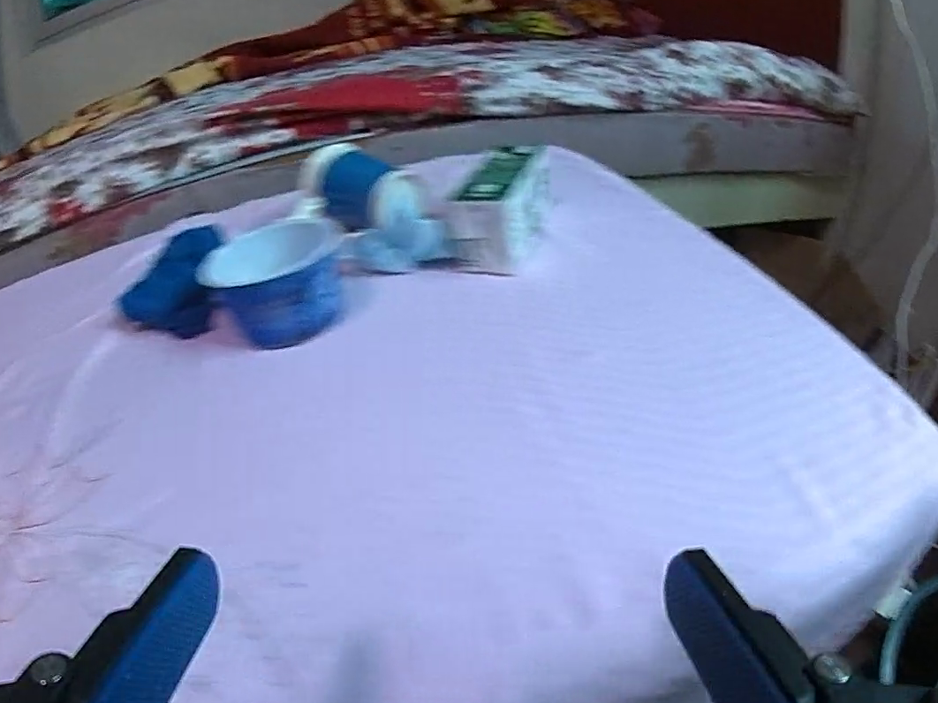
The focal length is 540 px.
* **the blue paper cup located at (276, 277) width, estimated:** 6.9cm.
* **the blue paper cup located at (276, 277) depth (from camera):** 27.7cm.
